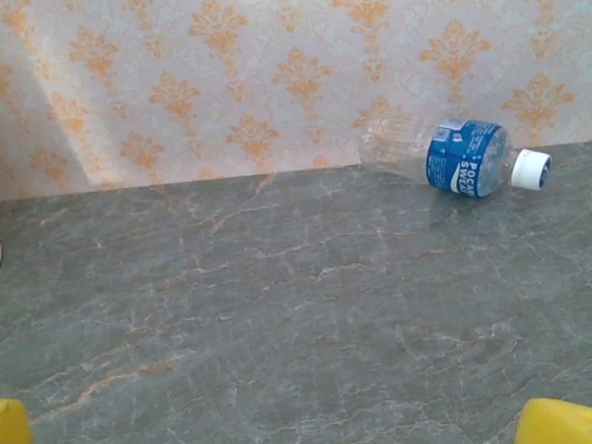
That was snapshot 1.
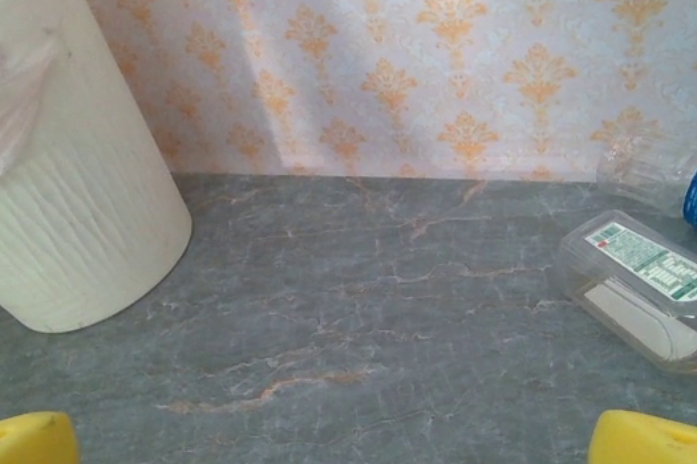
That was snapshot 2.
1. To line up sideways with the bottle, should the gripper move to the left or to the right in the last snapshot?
right
